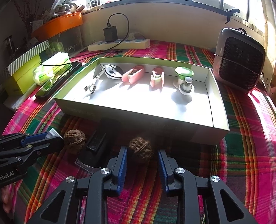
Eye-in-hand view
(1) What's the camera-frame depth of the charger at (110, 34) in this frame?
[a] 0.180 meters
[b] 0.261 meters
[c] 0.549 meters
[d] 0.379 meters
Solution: d
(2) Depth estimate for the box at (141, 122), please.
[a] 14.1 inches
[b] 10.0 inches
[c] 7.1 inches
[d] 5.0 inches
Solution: d
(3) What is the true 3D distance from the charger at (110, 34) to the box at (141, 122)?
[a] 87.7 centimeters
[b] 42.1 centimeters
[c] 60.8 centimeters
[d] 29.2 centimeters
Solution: b
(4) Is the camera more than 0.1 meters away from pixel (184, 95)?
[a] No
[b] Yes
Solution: b
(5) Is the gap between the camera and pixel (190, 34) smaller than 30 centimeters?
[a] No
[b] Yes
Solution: a
